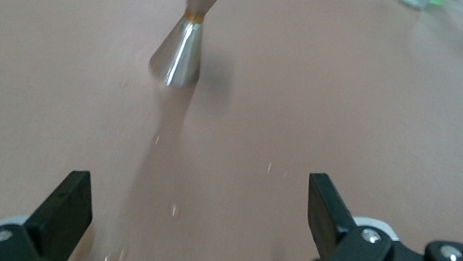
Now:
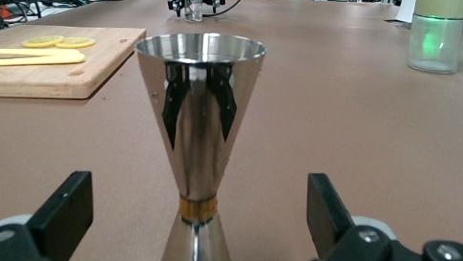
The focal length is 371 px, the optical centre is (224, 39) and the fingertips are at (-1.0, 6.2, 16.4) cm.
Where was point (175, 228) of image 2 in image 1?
[176, 25]
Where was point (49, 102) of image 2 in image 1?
out of view
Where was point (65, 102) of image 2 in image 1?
out of view
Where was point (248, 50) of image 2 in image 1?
out of view
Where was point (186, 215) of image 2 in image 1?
[188, 17]
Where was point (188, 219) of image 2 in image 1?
[186, 18]
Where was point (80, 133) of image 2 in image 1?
out of view
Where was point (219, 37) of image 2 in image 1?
out of view
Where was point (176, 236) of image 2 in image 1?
[178, 28]
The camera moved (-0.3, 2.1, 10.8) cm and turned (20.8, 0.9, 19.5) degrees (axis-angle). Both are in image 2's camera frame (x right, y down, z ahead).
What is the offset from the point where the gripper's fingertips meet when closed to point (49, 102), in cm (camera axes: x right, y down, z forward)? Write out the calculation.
Same point in image 1: out of view, so can't triangulate
Depth ≈ 36.8 cm
Right of the camera ≈ -17.6 cm
Down from the camera ≈ 6.3 cm
Offset = (right, down, depth) - fingertips = (-17.6, 6.3, 36.8) - (-1.0, 6.2, 16.4) = (-16.6, 0.1, 20.4) cm
Would the fingertips close on that exact spot? no
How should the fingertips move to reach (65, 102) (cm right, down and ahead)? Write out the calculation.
Same point in image 1: out of view, so can't triangulate
Depth ≈ 37.0 cm
Right of the camera = (x - centre x) · depth / focal length = (65 - 224) · 37.0 / 371 = -15.9 cm
Down from the camera = (y - centre y) · depth / focal length = (102 - 39) · 37.0 / 371 = 6.3 cm
Offset = (right, down, depth) - fingertips = (-15.9, 6.3, 37.0) - (-1.0, 6.2, 16.4) = (-14.9, 0.1, 20.6) cm
Would the fingertips close on that exact spot? no
